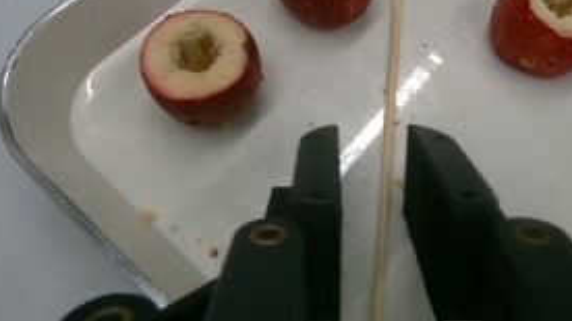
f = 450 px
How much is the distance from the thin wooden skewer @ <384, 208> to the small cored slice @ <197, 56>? approximately 62 mm
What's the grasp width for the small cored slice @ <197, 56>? approximately 28 mm
